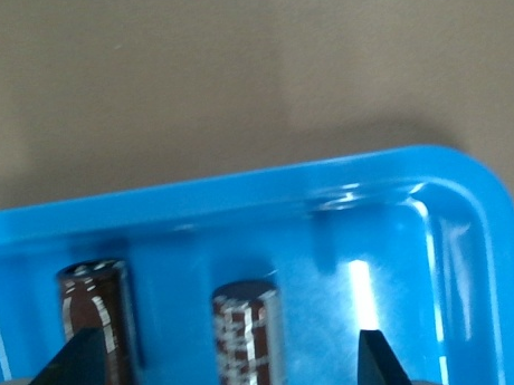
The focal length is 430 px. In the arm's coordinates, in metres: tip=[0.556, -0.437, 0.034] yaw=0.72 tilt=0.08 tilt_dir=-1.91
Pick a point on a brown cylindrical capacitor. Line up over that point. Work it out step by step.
Brown cylindrical capacitor: pixel (246, 306)
Going straight down, the gripper lands at: (234, 339)
Offset right in the picture ~ 0.005 m
Offset up in the picture ~ 0.014 m
Picture right, in the arm's axes = (cos(yaw), sin(yaw)) = (cos(0.72), sin(0.72)) = (0.752, 0.659)
Picture up, in the arm's axes = (-sin(yaw), cos(yaw)) = (-0.659, 0.752)
Move = offset right * picture right + offset up * picture up = 0.005 * (0.752, 0.659) + 0.014 * (-0.659, 0.752) = (-0.005, 0.014) m
New position = tip + move = (0.556, -0.437) + (-0.005, 0.014) = (0.551, -0.423) m
Distance to move = sqrt((-0.005)**2 + 0.014**2) = 0.015 m
Lined up before moving (within 0.02 m)? 0.015 < 0.02, so yes
